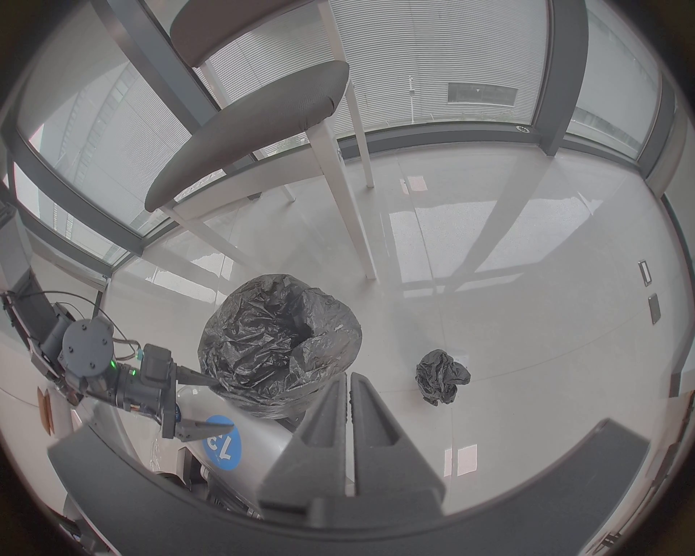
Of the point at (461, 121) and the point at (249, 305), the one farther from the camera is the point at (461, 121).
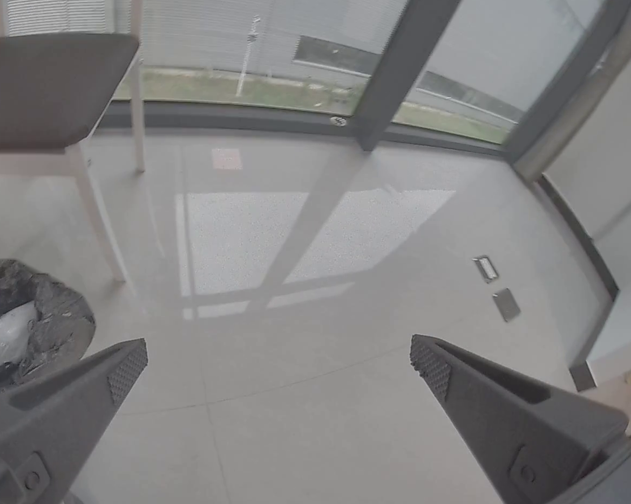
Of the point at (436, 118) and the point at (235, 339), the one farther from the camera is the point at (436, 118).
